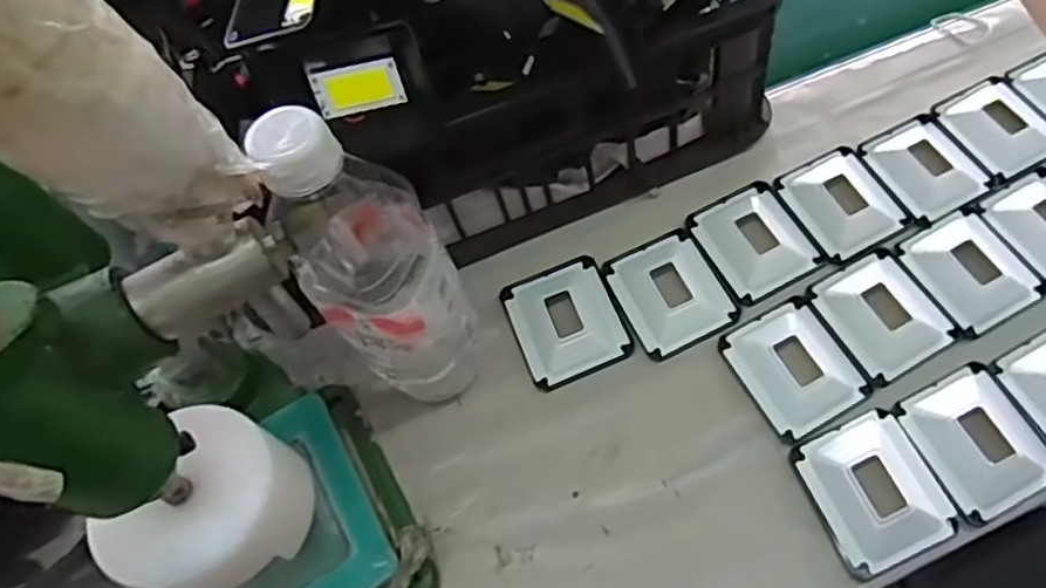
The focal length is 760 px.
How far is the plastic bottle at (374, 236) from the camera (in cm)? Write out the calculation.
Opposite edges: (282, 105), (448, 399)
Physical size ≈ 17.5 cm
Size in the image = sqrt((448 - 282)^2 + (399 - 105)^2) = 338 px
Distance = focal length * physical size / size in the image = 760 * 17.5 / 338 = 39.3 cm
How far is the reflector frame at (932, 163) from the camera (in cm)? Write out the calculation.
Opposite edges: (894, 127), (962, 205)
Physical size ≈ 7.3 cm
Size in the image = sqrt((962 - 894)^2 + (205 - 127)^2) = 103 px
Distance = focal length * physical size / size in the image = 760 * 7.3 / 103 = 53.9 cm
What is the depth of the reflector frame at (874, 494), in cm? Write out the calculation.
Opposite edges: (842, 425), (911, 557)
Physical size ≈ 8.4 cm
Size in the image = sqrt((911 - 842)^2 + (557 - 425)^2) = 149 px
Distance = focal length * physical size / size in the image = 760 * 8.4 / 149 = 42.8 cm
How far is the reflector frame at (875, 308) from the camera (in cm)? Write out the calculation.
Opposite edges: (845, 268), (919, 363)
Physical size ≈ 7.7 cm
Size in the image = sqrt((919 - 845)^2 + (363 - 268)^2) = 120 px
Distance = focal length * physical size / size in the image = 760 * 7.7 / 120 = 48.8 cm
